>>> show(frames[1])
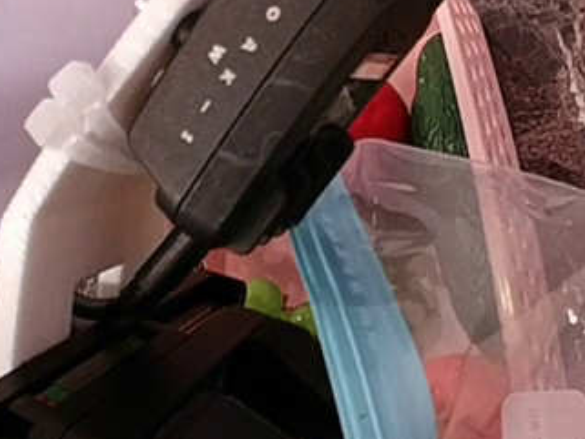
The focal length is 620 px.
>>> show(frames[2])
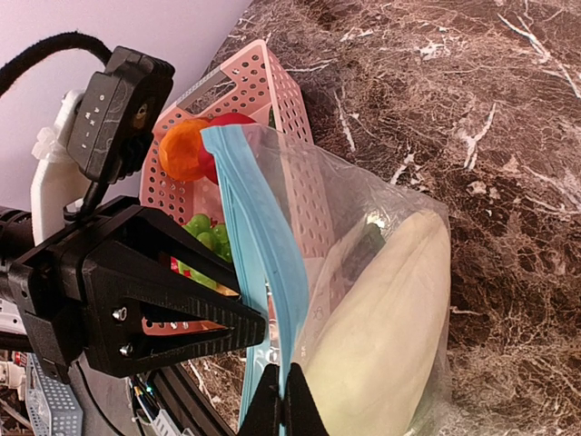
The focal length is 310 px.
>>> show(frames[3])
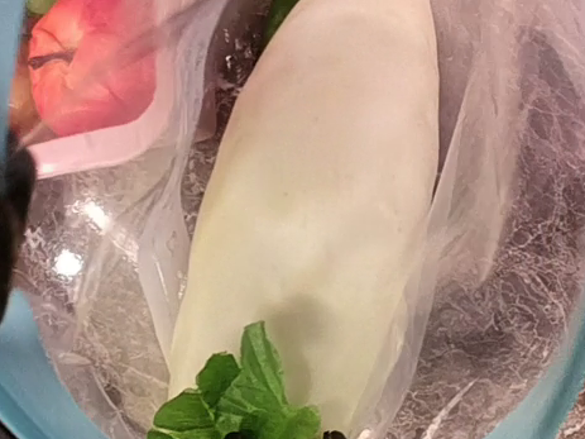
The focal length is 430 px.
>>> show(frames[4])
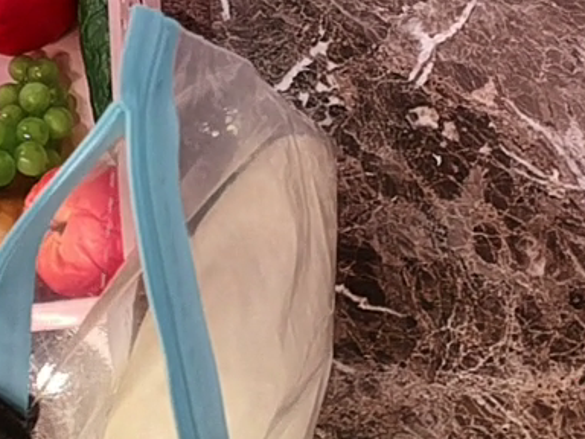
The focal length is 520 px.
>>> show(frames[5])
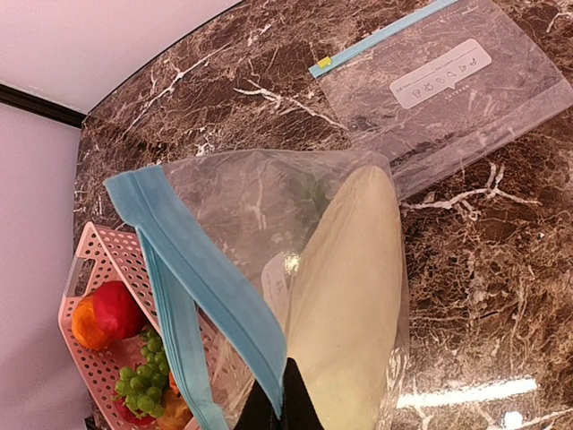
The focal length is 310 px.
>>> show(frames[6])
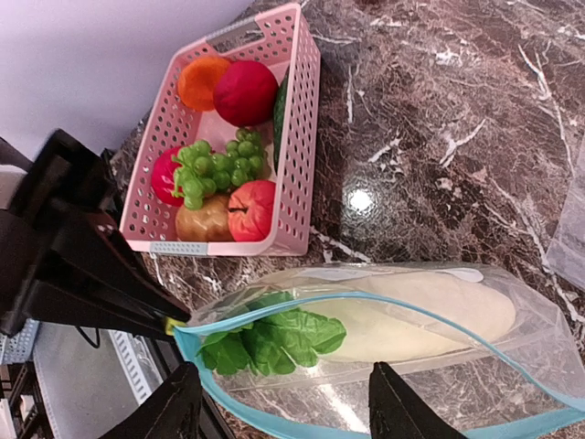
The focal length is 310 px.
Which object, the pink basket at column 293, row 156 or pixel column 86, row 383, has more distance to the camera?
That's pixel column 86, row 383.
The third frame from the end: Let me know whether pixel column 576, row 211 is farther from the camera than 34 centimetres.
no
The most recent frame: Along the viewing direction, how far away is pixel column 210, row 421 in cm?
About 29.7 centimetres.
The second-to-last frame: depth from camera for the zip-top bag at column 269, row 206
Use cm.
It's about 31.1 centimetres away.
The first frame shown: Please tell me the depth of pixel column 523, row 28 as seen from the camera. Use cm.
31.2 centimetres or so.
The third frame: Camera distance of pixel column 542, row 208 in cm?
Its depth is about 18.1 centimetres.
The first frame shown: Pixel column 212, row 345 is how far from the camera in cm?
It's 11.4 centimetres away.
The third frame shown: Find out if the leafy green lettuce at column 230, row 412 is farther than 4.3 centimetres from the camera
yes
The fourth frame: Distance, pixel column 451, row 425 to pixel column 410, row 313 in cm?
It's about 6.0 centimetres.
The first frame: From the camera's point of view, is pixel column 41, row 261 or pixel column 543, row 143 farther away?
Pixel column 543, row 143 is the farther one.
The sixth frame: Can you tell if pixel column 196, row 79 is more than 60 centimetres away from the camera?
no
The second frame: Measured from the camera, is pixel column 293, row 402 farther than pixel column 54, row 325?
no
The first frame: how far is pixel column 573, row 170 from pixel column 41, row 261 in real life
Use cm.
It comes to 23.7 centimetres.
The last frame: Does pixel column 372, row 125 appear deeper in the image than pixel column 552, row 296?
yes
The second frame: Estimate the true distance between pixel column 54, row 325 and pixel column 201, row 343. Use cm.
~6.5 centimetres
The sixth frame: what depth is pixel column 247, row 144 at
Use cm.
It's about 33.5 centimetres away.
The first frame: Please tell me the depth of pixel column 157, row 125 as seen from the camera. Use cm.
About 8.7 centimetres.
